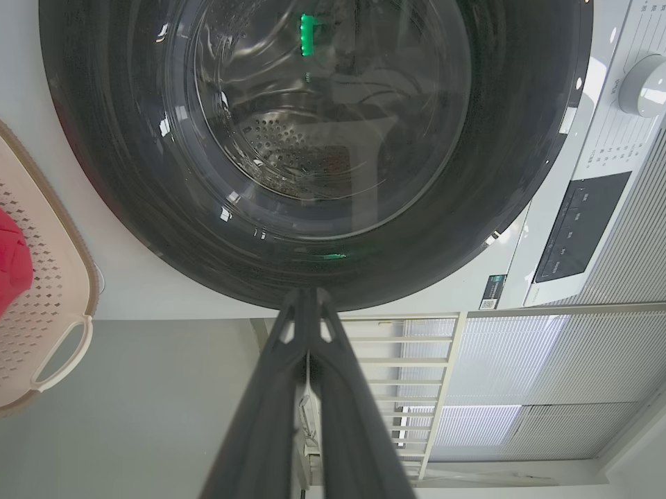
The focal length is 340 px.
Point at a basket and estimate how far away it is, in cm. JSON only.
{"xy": [64, 229], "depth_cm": 43.7}
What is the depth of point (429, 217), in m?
0.384
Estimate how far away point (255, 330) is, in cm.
179.1
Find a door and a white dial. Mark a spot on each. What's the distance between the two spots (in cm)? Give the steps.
Door: pixel (515, 138), depth ≈ 31.9 cm
White dial: pixel (649, 83), depth ≈ 31.7 cm
Gap in the image plane ≈ 15.4 cm
Depth gap = 31.9 − 31.7 = 0.2 cm
Straight-line distance = √(gap in the image plane² + depth gap²) = √(15.4² + 0.2²) = 15.4 cm
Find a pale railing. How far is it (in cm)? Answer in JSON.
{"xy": [416, 382], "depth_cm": 207.0}
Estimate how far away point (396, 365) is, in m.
2.053
